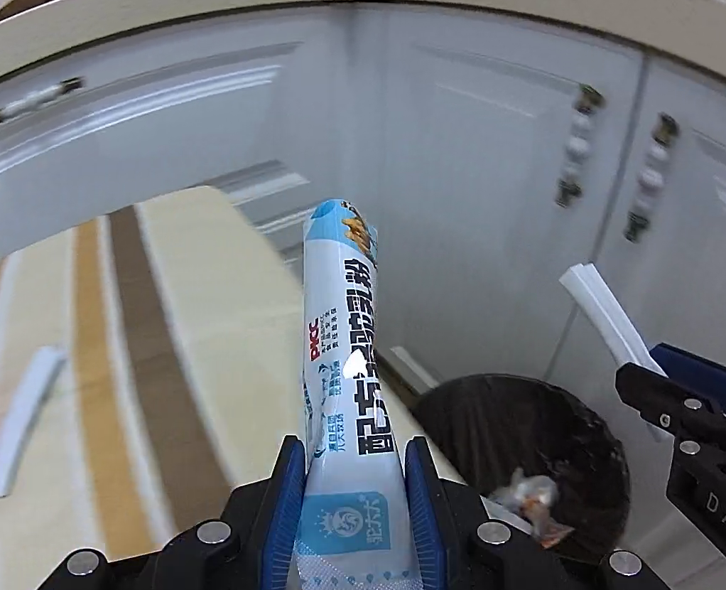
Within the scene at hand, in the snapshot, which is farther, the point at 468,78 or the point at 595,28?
the point at 468,78

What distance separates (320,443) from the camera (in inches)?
4.31

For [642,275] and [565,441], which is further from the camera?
[565,441]

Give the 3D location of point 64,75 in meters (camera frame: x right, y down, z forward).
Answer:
(-0.310, -0.244, 0.343)

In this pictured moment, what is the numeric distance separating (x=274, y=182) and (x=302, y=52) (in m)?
0.19

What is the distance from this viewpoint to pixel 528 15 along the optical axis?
1.091ft

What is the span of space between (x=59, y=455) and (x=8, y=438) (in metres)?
0.04

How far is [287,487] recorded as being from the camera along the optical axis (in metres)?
0.09

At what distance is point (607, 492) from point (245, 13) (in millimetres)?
686

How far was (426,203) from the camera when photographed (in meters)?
0.58

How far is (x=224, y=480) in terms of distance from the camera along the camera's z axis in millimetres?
154

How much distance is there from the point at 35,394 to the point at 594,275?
289mm

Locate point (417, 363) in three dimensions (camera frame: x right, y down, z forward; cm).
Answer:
(9.5, 11.9, 75.4)

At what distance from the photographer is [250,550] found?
71mm

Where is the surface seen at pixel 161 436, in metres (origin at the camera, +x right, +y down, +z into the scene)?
(-0.088, 0.060, 0.169)

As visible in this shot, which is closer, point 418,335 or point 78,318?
point 78,318

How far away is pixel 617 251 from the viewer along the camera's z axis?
0.37 m

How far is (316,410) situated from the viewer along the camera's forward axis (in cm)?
11.6

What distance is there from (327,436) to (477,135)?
0.43 meters

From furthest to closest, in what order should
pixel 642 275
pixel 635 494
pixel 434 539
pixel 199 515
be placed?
1. pixel 635 494
2. pixel 642 275
3. pixel 199 515
4. pixel 434 539

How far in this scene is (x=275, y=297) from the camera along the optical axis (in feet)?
0.80

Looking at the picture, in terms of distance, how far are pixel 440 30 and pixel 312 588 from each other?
516 mm

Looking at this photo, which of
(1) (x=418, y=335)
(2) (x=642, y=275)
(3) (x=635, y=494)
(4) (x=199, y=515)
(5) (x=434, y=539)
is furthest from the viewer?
(1) (x=418, y=335)
